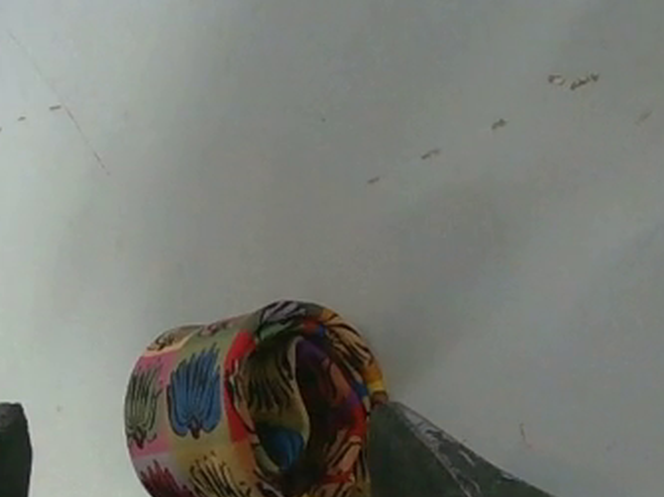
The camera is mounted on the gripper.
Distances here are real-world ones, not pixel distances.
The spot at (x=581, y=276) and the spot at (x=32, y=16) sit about 0.18 m from each other.
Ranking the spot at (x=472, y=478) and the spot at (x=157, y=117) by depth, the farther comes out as the spot at (x=157, y=117).
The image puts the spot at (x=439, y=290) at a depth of 0.18 m.
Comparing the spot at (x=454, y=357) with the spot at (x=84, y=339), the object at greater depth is the spot at (x=84, y=339).
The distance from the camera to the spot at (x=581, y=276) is 0.16 m.
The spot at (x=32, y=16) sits 0.25 m from the camera.
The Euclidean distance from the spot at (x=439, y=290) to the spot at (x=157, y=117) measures 0.09 m.
